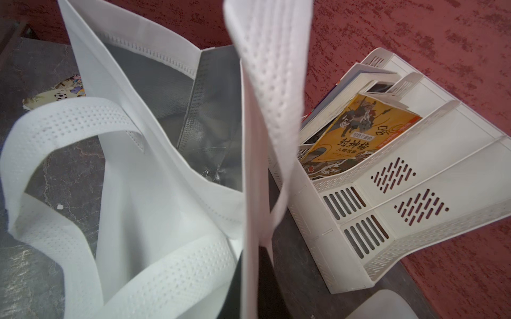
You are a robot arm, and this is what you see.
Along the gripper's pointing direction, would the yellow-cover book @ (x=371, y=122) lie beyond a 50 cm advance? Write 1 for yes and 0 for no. 0
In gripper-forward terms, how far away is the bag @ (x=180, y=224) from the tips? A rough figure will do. 2 cm.
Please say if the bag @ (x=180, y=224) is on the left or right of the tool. Left.
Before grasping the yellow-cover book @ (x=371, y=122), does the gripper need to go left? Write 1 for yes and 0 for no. 0
